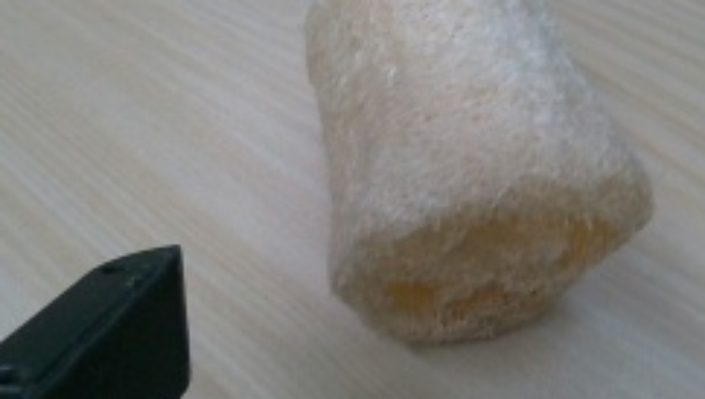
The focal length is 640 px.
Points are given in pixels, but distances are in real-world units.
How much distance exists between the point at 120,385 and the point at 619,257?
5.10 inches

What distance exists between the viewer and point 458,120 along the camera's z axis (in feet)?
0.358

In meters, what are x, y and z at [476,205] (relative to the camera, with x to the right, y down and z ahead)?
(0.021, 0.001, 0.104)

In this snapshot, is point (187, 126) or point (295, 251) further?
point (187, 126)

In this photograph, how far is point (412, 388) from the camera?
146 millimetres

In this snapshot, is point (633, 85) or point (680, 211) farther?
point (633, 85)

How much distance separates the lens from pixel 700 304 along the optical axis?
15.2 centimetres

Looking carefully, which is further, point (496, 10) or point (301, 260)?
point (301, 260)

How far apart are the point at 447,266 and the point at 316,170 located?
0.232 ft

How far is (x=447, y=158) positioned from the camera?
107 millimetres

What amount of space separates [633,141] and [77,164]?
6.26 inches

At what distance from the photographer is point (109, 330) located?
71 mm

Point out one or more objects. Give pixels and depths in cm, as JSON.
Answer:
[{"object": "sponge", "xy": [470, 120], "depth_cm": 10.9}]

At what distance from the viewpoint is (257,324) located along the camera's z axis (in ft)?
0.515

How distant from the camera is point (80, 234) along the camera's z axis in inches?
6.82

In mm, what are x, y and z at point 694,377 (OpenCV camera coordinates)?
(81, 42, 143)

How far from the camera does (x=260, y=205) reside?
0.572ft

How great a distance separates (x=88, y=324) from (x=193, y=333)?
0.089m
